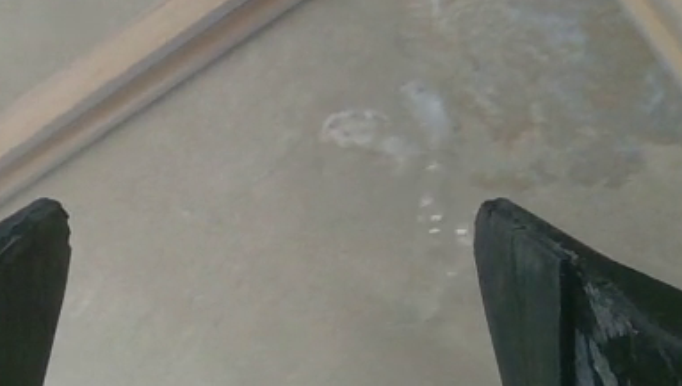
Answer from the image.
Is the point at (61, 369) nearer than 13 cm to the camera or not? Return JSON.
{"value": false}
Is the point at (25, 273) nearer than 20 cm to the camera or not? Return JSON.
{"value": true}
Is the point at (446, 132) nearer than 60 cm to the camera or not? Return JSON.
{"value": true}
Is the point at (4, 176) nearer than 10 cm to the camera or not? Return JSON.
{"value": false}
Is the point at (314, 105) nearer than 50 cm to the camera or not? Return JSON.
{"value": true}
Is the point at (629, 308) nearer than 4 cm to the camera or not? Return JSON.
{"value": false}
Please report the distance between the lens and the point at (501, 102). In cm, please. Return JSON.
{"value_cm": 23.3}
